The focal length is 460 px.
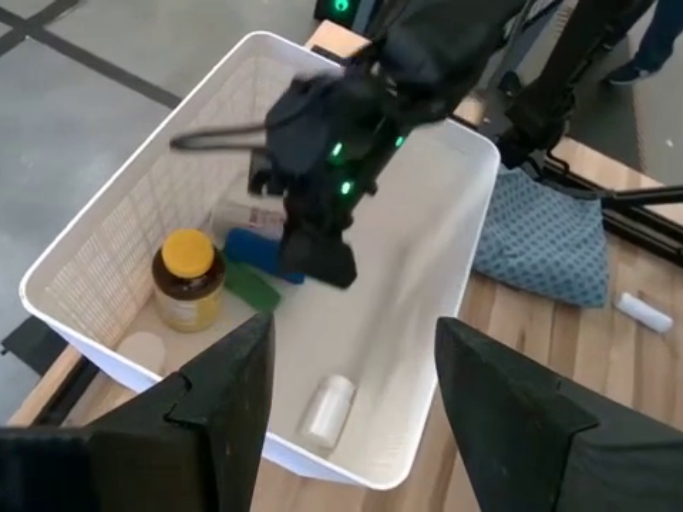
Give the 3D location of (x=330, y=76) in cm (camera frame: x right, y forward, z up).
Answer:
(-0.8, 33.0, 12.9)

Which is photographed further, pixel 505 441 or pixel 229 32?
pixel 229 32

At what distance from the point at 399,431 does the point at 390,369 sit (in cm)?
12.3

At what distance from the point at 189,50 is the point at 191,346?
1768mm

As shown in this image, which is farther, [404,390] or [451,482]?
[451,482]

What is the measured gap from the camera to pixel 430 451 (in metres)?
0.541

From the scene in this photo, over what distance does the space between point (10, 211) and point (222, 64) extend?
4.286 feet

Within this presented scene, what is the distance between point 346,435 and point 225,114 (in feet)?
1.228

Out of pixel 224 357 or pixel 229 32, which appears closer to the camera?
pixel 224 357

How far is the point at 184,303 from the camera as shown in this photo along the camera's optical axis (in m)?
0.452

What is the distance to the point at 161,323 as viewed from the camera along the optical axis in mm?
517

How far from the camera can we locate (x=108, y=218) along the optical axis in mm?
370

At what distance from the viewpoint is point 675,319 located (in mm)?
737

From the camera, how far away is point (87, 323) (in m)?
0.408

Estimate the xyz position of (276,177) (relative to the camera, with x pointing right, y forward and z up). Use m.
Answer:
(-0.057, 0.398, 0.068)

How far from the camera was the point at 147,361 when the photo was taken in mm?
443

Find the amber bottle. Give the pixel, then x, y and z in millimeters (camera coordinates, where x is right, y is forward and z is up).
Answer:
[188, 279], at (-148, 437, -23)

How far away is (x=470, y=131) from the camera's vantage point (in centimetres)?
48.8
